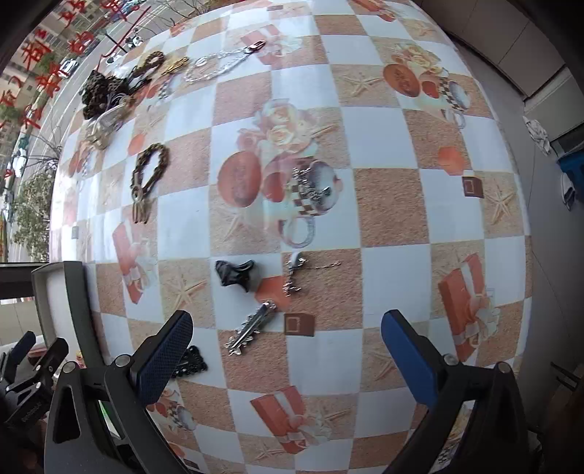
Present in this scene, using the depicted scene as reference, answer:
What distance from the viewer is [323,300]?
0.588ft

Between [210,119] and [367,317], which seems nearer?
[367,317]

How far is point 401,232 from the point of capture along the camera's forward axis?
0.556 feet

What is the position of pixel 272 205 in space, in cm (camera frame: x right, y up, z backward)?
(-1.2, 3.7, -18.8)

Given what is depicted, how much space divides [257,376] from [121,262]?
0.202m

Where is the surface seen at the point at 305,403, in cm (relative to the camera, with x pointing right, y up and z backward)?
(1.9, -14.9, -17.9)

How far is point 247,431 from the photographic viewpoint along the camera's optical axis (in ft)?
0.614

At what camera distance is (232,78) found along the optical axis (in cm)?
20.0

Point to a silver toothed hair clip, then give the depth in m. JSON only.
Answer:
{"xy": [250, 328], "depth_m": 0.181}

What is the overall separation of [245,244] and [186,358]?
0.135 m

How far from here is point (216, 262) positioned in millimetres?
188

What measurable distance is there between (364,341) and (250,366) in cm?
10.6

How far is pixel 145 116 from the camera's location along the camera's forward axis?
0.718 ft

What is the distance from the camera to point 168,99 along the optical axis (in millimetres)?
214

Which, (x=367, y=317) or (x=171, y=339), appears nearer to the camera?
(x=171, y=339)

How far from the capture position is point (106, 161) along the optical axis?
0.751ft

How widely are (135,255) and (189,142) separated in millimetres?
138
